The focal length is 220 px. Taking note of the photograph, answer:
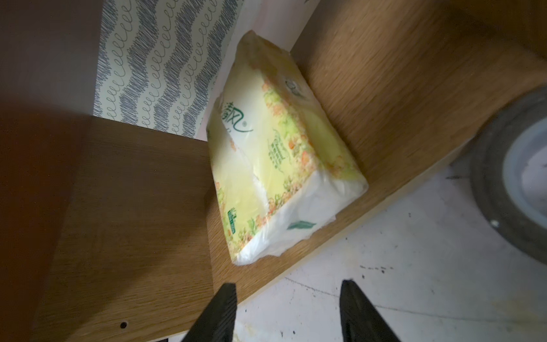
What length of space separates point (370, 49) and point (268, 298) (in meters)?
0.21

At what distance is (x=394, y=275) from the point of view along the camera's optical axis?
12.0cm

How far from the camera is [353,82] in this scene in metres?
0.13

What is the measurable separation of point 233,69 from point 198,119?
0.39 meters

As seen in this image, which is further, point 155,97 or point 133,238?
point 155,97

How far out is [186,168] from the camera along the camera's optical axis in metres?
0.34

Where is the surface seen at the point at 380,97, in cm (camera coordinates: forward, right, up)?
(11.8, 6.0, 3.8)

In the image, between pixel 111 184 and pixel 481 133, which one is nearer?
pixel 481 133

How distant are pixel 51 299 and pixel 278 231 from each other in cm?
20.5

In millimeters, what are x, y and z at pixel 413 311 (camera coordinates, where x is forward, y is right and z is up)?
(110, 73, -68)

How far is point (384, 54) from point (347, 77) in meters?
0.03

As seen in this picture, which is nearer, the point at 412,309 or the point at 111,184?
the point at 412,309

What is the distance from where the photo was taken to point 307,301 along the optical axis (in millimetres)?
170

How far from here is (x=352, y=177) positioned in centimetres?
10.9

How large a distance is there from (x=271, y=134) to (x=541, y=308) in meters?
0.13

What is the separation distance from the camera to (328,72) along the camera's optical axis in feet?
0.50

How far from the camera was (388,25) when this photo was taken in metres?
0.12

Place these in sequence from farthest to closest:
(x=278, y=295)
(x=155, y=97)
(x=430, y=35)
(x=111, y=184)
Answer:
(x=155, y=97) > (x=111, y=184) > (x=278, y=295) > (x=430, y=35)

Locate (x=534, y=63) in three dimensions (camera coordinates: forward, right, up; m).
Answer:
(0.072, 0.093, 0.036)

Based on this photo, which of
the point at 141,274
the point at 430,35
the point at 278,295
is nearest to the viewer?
the point at 430,35

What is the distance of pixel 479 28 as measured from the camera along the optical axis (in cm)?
8.5

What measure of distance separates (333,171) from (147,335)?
0.22m

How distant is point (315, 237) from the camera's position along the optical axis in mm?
144
